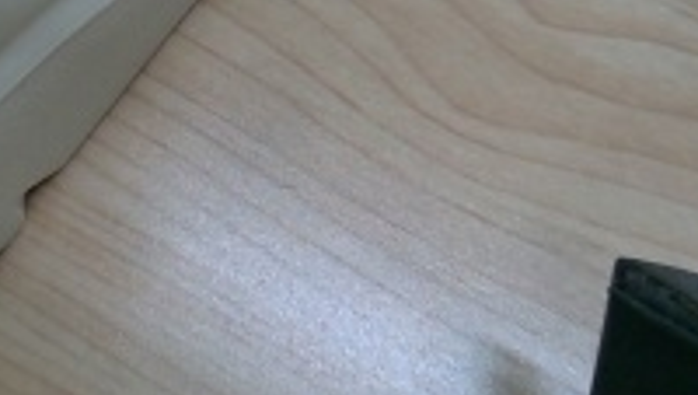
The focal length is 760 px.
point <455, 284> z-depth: 124 mm.
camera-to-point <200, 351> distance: 114 mm.
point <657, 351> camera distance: 85 mm.
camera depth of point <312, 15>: 144 mm.
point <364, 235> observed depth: 126 mm.
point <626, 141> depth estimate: 140 mm.
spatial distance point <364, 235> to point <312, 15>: 45 mm.
